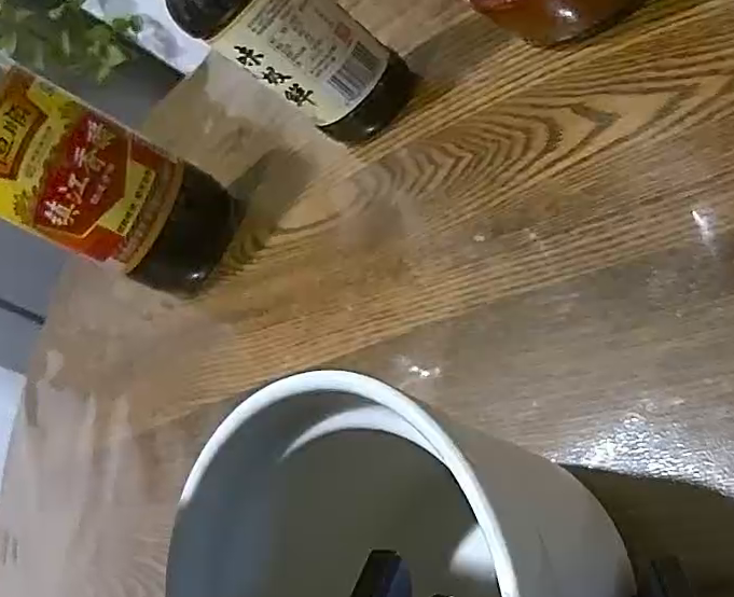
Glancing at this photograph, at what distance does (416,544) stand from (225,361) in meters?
0.16

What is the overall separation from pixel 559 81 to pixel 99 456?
0.31m

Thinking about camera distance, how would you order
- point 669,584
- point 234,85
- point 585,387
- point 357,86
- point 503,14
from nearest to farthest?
point 669,584 → point 585,387 → point 503,14 → point 357,86 → point 234,85

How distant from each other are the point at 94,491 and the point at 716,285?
336 mm

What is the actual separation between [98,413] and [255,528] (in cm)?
28.7

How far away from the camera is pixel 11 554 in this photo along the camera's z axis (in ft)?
1.49

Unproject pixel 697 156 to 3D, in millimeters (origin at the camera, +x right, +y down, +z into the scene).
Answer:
(85, -40, 158)

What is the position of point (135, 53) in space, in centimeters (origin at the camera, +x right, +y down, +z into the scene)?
(-51.0, -52.3, 129.4)

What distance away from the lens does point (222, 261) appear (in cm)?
32.6

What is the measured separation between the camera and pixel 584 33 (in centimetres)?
20.7

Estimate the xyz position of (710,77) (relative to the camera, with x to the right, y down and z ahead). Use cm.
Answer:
(9.4, -6.8, 16.6)

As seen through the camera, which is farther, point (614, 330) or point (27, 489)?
point (27, 489)

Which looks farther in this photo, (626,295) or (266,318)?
(266,318)

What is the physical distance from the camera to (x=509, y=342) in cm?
17.7

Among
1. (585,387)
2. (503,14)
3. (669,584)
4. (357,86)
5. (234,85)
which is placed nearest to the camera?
(669,584)

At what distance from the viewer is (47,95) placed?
0.873ft

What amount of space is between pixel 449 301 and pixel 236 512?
97mm

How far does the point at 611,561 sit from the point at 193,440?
0.700 ft

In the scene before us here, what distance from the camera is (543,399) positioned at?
161 mm

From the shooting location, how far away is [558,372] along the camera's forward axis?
0.530ft

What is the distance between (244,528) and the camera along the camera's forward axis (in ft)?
0.43

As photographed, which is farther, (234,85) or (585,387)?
(234,85)

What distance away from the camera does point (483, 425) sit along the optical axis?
17.1 cm
